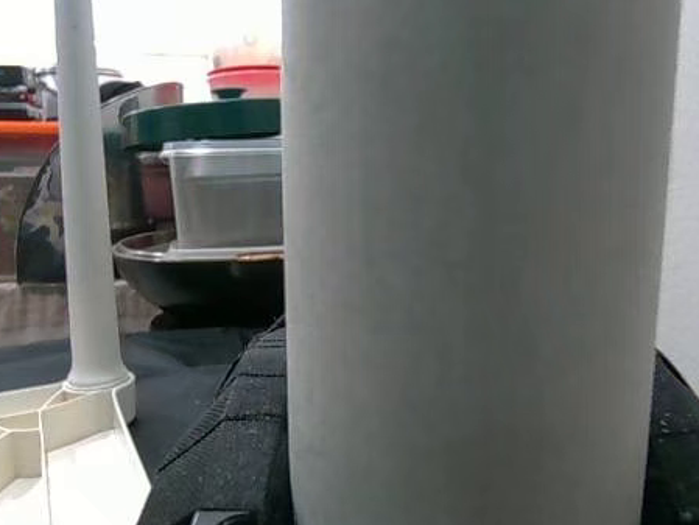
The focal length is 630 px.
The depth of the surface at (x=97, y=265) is 51 centimetres.
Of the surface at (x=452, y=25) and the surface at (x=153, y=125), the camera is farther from the surface at (x=153, y=125).
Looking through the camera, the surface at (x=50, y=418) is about 48 centimetres away.
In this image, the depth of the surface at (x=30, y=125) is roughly 104 centimetres.
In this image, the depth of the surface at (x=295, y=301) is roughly 6 centimetres.
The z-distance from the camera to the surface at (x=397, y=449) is 6 centimetres.
